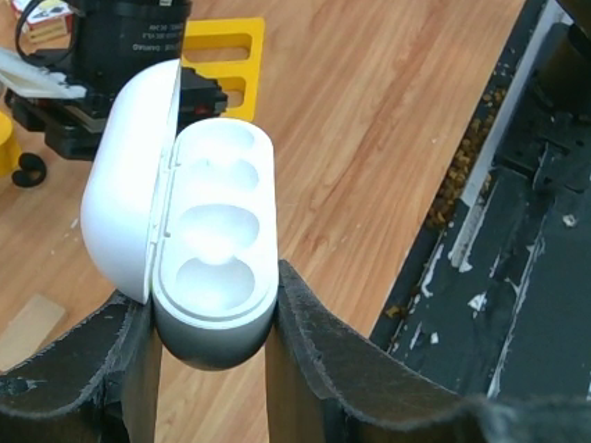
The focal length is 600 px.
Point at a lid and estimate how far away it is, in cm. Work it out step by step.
Position in the image: (126, 181)
Edges: (91, 169), (165, 182)
Size in the image = √((165 − 91)² + (182 − 169)²) = 75 px
Real size ≈ 1.4 cm
Distance from the camera = focal length × real size ÷ size in the image = 600 × 1.4 ÷ 75 = 11.2 cm
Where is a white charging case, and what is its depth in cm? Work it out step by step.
Position in the image: (179, 192)
Edges: (81, 214), (275, 214)
Size in the image = 275 − 81 = 194 px
Real size ≈ 3.8 cm
Distance from the camera = focal length × real size ÷ size in the image = 600 × 3.8 ÷ 194 = 11.8 cm
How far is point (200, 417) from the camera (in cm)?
35.1
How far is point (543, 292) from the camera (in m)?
0.407
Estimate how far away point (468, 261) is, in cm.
42.3
